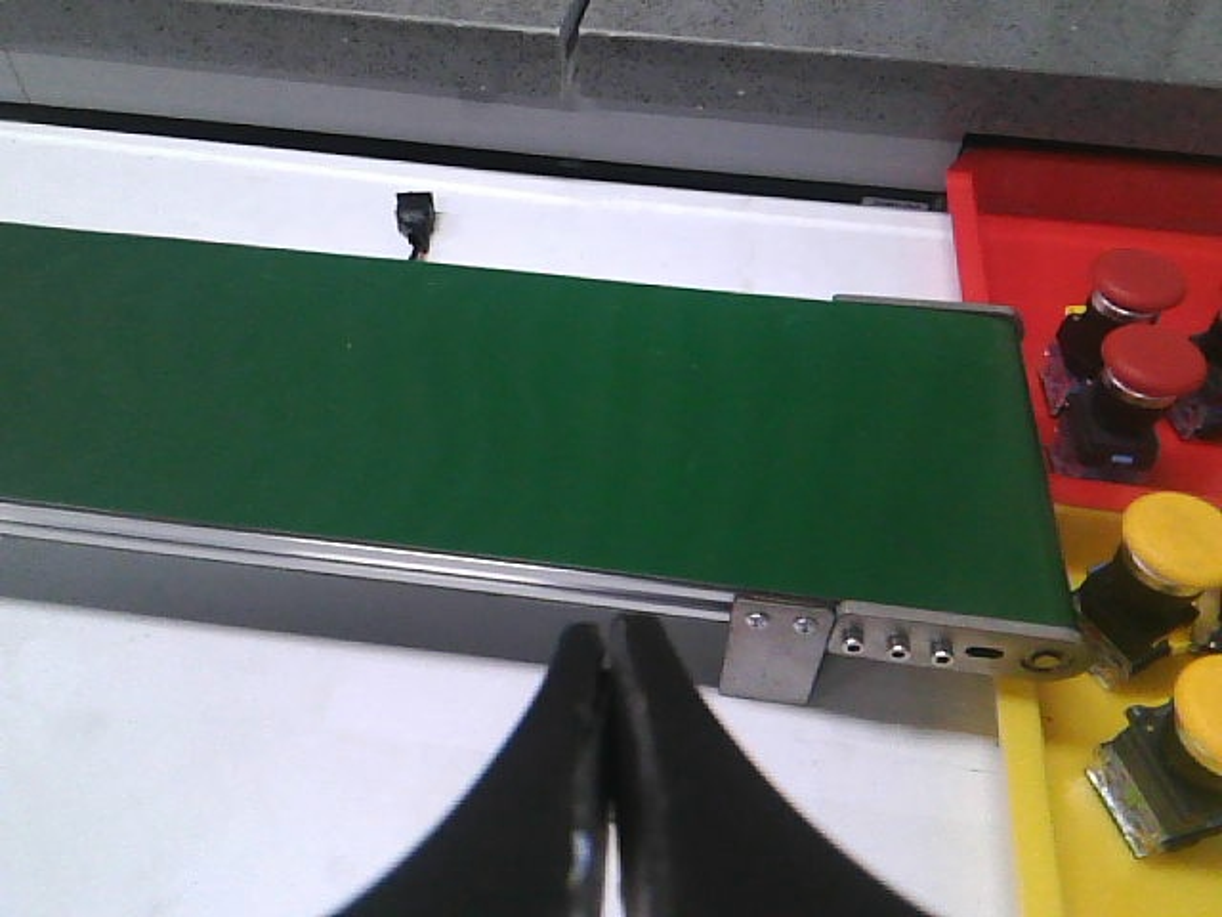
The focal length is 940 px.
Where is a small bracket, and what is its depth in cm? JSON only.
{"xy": [776, 650], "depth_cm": 32.9}
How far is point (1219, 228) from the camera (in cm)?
52.9
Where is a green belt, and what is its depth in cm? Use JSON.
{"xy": [495, 413], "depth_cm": 36.2}
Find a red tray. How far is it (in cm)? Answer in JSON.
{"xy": [993, 211], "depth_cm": 54.5}
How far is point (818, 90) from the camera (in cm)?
50.3
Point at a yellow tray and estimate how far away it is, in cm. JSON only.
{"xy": [1032, 803], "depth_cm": 30.4}
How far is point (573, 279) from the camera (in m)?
0.411
